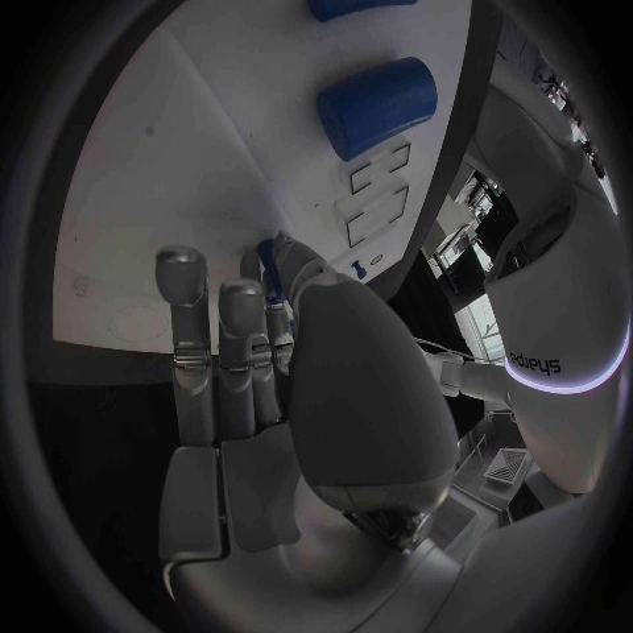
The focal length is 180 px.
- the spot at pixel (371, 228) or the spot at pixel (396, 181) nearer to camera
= spot at pixel (396, 181)
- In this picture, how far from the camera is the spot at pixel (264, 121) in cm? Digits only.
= 6.9
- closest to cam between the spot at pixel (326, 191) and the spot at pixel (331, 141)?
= spot at pixel (331, 141)
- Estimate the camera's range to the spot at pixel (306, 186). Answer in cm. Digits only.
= 11.7
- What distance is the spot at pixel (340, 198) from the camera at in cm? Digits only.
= 14.1
